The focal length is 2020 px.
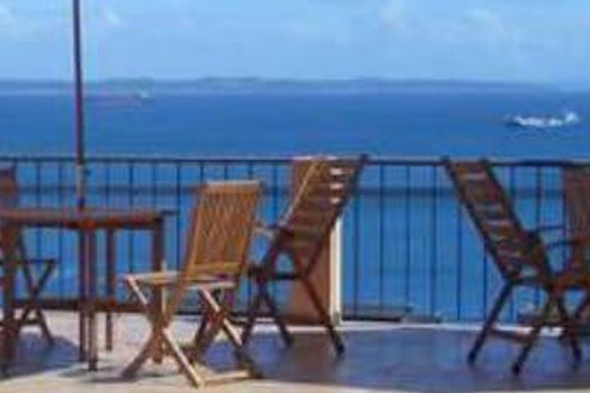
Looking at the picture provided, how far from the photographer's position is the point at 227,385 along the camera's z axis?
27.0 ft

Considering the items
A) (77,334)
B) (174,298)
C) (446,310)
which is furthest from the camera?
(446,310)

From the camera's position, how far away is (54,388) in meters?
8.12

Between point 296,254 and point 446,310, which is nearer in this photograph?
point 296,254

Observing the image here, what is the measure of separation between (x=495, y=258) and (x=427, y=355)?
640 millimetres

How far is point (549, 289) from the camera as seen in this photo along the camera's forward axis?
28.0ft

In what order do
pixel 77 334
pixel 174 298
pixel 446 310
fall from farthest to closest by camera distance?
pixel 446 310 → pixel 77 334 → pixel 174 298

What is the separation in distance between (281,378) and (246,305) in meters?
1.39

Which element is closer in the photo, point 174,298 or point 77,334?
point 174,298

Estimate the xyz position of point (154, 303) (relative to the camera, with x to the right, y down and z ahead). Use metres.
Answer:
(-0.58, 0.44, 8.39)

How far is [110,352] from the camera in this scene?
9162 millimetres

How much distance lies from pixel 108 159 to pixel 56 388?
296cm

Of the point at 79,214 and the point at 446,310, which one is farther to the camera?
the point at 446,310

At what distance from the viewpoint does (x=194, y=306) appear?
1045cm

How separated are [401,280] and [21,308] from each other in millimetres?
26009

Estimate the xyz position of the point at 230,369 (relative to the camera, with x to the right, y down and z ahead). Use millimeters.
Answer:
(-273, 735, 8600)

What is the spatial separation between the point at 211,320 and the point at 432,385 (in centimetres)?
98

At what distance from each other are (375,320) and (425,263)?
92.2 feet

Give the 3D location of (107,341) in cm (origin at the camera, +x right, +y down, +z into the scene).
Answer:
(-86, 67, 929)

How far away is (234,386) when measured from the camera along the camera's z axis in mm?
8170

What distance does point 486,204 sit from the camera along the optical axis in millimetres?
8678

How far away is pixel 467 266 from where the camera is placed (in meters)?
41.2

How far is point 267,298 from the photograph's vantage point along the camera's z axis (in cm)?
902
